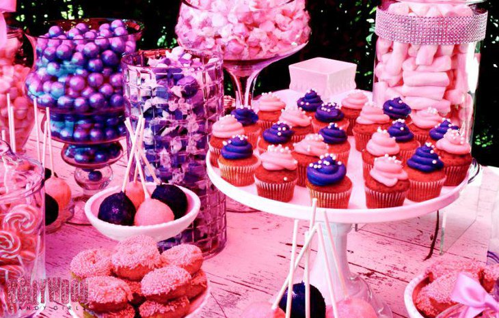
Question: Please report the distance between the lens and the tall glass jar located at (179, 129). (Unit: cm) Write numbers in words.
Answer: One hundred twenty-two centimetres.

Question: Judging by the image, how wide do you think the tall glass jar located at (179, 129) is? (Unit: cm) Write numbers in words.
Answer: Twelve centimetres.

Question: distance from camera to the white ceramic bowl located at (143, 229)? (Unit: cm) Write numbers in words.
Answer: One hundred eight centimetres.

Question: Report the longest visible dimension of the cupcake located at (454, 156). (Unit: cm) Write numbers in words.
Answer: Seven centimetres.

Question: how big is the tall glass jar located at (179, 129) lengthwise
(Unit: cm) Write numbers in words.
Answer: Twenty-seven centimetres.

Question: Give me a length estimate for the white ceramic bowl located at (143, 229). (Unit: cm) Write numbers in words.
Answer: Twelve centimetres.

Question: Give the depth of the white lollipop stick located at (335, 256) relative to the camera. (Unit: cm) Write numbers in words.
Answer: Ninety-five centimetres.

